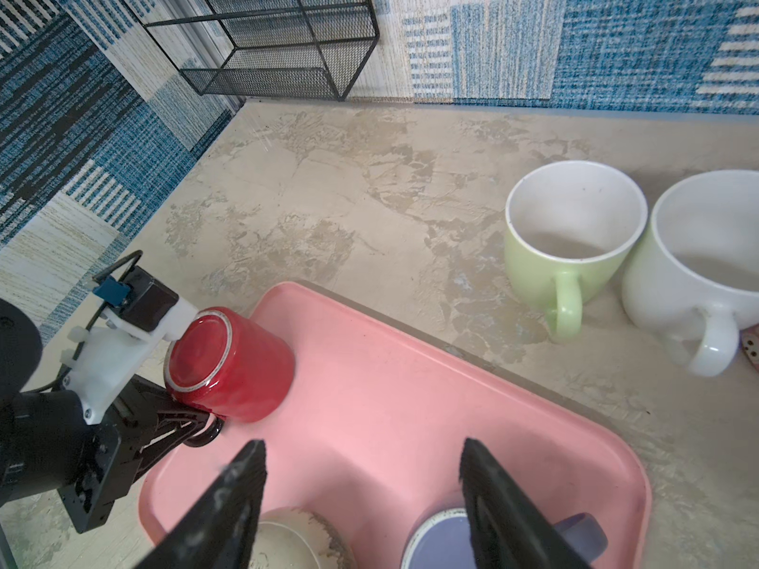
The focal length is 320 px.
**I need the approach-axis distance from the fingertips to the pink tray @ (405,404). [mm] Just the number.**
150

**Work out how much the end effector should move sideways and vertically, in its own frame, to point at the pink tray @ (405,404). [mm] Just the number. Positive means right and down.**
40, 137

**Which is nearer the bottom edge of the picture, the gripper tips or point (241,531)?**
point (241,531)

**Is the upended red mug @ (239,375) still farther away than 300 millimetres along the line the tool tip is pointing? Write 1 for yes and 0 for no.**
0

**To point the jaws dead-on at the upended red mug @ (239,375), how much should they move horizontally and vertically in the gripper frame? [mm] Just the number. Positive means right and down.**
-103, 103

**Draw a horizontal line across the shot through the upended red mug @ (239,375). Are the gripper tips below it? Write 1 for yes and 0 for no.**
1

